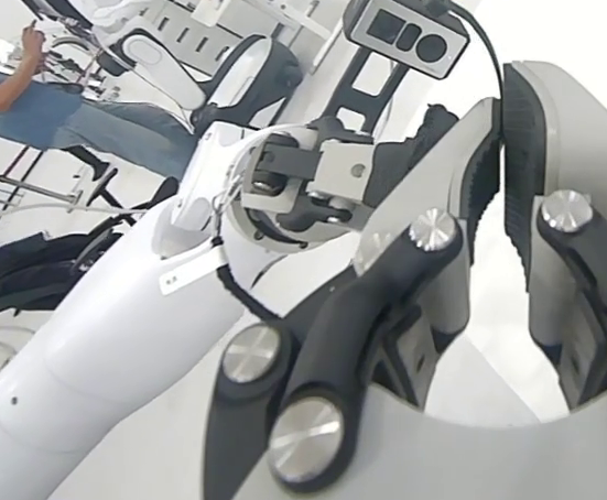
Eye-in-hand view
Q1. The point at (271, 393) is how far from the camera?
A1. 3.2 inches, roughly.

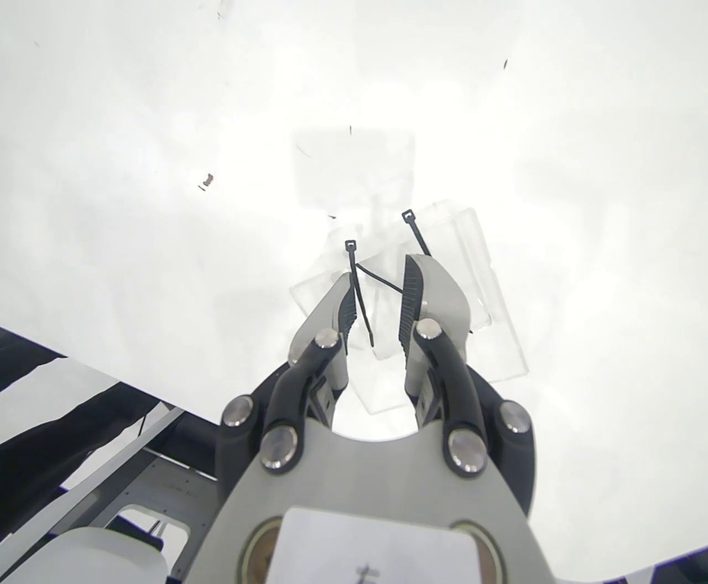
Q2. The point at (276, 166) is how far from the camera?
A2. 5.5 inches, roughly.

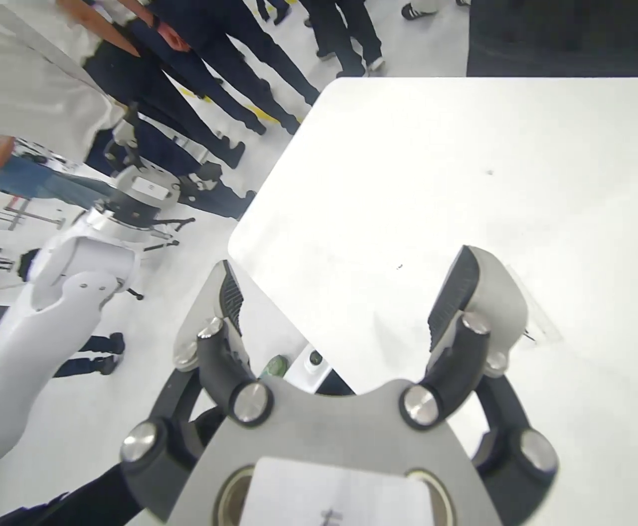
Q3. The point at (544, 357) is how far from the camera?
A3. 10.4 inches, roughly.

